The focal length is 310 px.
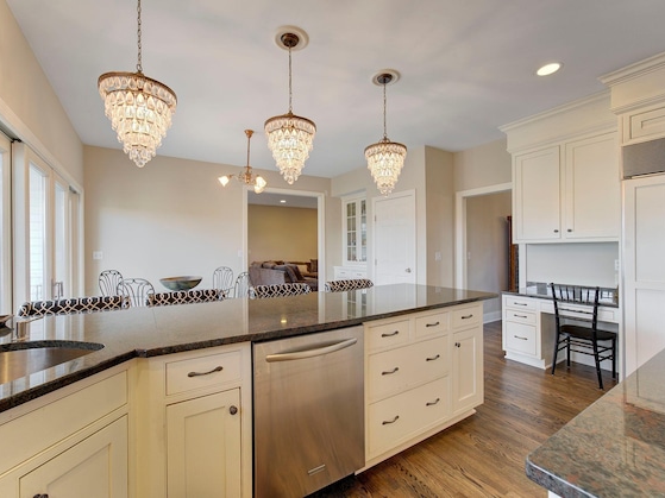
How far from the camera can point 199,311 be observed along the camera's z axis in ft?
6.09

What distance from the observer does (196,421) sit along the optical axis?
1.29 m

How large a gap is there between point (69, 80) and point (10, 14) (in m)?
0.86

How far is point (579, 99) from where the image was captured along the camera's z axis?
3.08 m

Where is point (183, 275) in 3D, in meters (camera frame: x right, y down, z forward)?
(-2.37, 0.42, 4.94)

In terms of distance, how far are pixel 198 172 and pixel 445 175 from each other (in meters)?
3.87

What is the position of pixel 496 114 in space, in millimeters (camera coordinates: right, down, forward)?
(1768, -1450, 3404)

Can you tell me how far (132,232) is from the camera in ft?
15.1

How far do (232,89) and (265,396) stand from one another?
2.60 meters

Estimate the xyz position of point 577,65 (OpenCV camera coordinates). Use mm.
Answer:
(1955, -1463, 2530)

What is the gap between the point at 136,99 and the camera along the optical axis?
165cm

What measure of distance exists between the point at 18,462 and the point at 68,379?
0.21 meters

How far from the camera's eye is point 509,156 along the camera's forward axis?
405 cm

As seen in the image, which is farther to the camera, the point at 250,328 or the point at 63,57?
the point at 63,57

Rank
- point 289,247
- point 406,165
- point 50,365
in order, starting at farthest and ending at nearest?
point 289,247
point 406,165
point 50,365

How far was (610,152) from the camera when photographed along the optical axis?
300 cm

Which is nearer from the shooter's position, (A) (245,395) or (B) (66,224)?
(A) (245,395)

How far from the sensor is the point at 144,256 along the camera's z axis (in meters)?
4.69

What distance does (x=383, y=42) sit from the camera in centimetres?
218

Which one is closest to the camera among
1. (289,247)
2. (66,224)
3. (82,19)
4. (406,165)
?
(82,19)

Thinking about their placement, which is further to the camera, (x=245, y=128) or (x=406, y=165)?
(x=406, y=165)

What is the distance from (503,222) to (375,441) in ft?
16.6

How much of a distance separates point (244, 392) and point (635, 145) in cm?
343
